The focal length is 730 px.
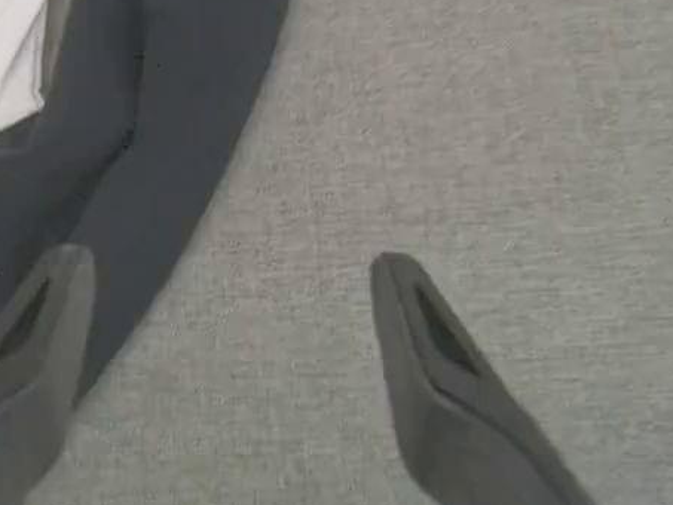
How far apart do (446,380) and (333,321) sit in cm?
9.6

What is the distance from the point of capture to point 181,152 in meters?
0.20

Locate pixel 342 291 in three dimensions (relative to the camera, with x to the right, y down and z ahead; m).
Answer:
(0.001, 0.010, 0.188)

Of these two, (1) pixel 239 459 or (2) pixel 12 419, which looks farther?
(1) pixel 239 459

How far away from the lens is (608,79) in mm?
195

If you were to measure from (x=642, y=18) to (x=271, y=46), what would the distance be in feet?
0.31

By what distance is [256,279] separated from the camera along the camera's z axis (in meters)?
0.19

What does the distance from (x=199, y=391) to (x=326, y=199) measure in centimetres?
5.9

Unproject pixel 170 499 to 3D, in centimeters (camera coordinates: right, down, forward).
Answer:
(-4.1, 6.1, 18.1)

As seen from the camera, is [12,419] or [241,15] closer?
[12,419]

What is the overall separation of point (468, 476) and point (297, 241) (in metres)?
0.11

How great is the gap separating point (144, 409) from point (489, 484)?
4.86 inches

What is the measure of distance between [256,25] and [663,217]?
113 millimetres

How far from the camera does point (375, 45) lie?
20.3cm

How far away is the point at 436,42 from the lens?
20.2cm

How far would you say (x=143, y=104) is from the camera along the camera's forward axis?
195 millimetres

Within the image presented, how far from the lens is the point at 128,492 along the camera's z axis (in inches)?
7.16

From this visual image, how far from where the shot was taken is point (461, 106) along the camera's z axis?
197 millimetres

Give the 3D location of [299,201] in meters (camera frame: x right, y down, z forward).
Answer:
(-0.010, -0.013, 0.194)

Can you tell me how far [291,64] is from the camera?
203mm

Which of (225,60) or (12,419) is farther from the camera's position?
(225,60)
